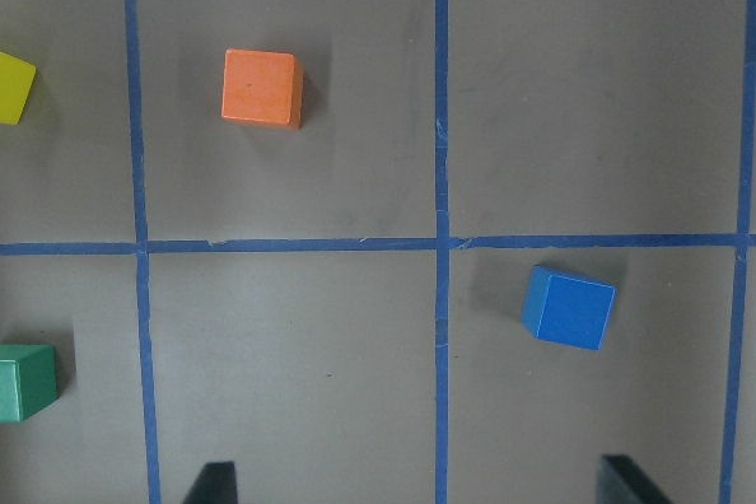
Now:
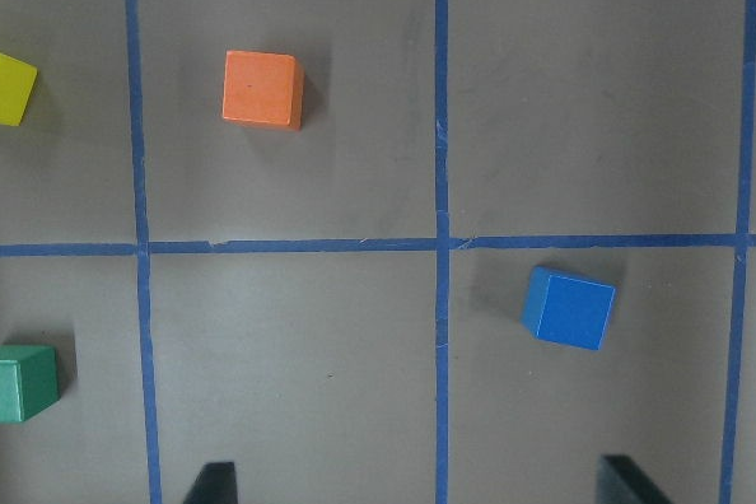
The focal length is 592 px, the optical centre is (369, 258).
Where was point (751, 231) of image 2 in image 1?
[752, 230]
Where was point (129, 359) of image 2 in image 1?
[128, 358]
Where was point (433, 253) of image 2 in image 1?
[433, 253]
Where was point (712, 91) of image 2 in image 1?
[712, 90]
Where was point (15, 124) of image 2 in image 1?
[14, 122]
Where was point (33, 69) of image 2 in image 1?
[32, 67]
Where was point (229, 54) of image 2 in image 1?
[229, 52]
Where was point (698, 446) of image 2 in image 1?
[698, 446]
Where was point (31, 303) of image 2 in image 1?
[30, 302]
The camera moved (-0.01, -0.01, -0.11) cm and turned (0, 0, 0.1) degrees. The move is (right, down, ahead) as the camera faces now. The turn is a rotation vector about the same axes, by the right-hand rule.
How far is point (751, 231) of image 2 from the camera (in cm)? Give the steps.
Same point in image 1: (752, 230)
Lens distortion: small
Without the rotation = (752, 230) rotated by (0, 0, -0.1) degrees = (752, 229)
Disparity in y = 229 - 231 = -2 px, too small to triangulate
Depth by eye: about 46.7 cm
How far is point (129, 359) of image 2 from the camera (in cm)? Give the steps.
Same point in image 1: (128, 358)
Lens distortion: small
Without the rotation = (128, 358) rotated by (0, 0, -0.1) degrees = (128, 358)
Disparity in x = 128 - 129 = -1 px, too small to triangulate
Depth by eye: about 49.7 cm
